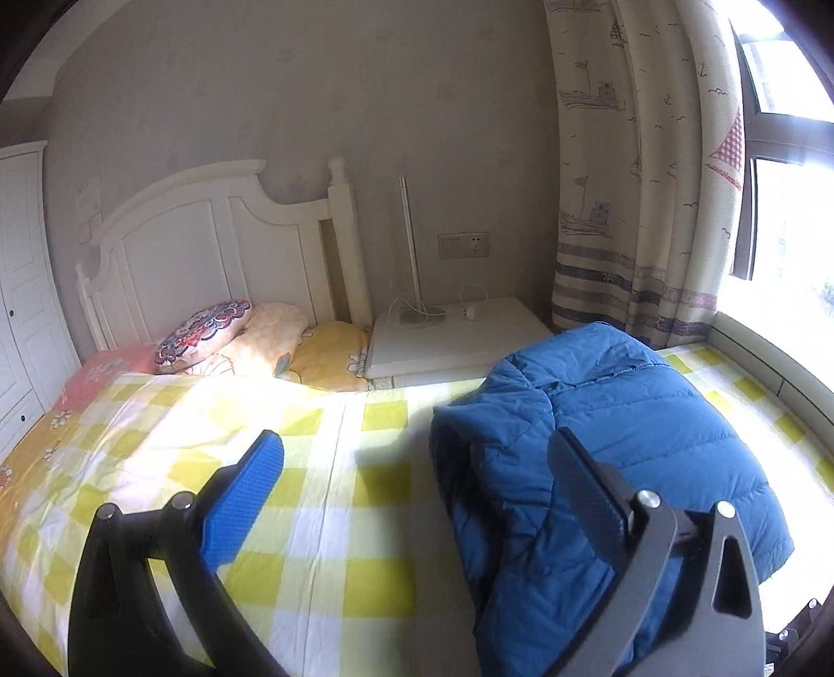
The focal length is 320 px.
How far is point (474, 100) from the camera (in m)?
0.83
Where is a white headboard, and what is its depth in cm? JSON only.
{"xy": [201, 238], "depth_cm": 94.4}
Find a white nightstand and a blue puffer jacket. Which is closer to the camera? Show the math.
White nightstand: at (458, 349), depth ≈ 83.2 cm
Blue puffer jacket: at (534, 574), depth ≈ 12.2 cm
Comparison: 12.2 < 83.2
Answer: blue puffer jacket
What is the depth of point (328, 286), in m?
1.06
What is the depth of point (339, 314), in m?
1.11
